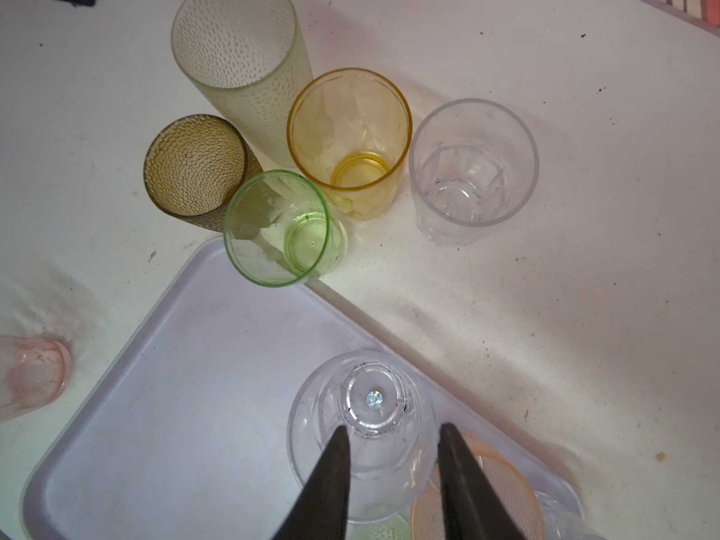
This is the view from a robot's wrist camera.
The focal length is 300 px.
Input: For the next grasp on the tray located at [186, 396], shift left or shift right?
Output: Hmm, left.
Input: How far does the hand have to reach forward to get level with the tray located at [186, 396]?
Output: Looks like 12.2 centimeters.
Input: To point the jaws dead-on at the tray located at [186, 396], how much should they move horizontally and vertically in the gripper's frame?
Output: Shift 17.8 centimeters to the left and 11.8 centimeters down.
